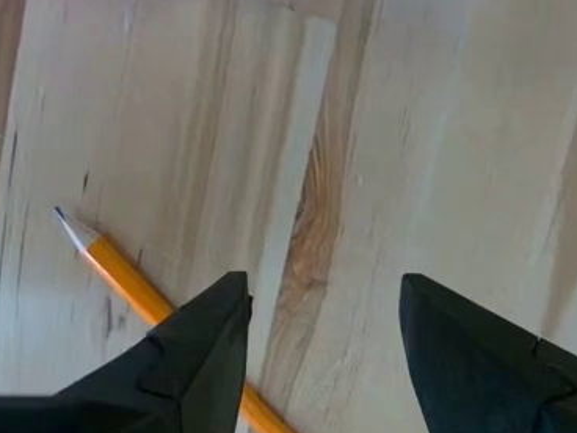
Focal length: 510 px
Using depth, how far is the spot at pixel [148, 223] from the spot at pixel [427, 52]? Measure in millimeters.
about 105 millimeters
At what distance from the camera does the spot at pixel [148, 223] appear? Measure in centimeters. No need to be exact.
about 16 centimeters
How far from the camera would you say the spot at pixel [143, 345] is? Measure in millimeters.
about 72 millimeters
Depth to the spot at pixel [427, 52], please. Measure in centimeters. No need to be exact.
about 16 centimeters
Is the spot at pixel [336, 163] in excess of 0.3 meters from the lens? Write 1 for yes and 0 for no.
0
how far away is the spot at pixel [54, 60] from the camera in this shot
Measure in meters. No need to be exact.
about 0.14 meters
